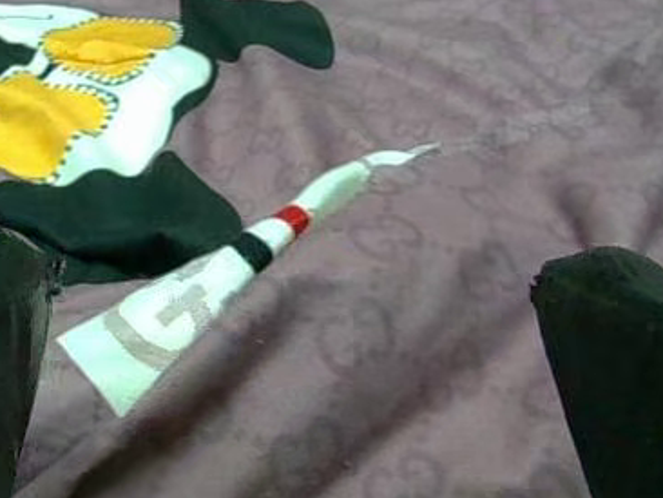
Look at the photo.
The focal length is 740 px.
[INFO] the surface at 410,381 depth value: 15.2 centimeters
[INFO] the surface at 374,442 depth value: 14.7 centimeters
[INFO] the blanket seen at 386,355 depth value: 15.2 centimeters
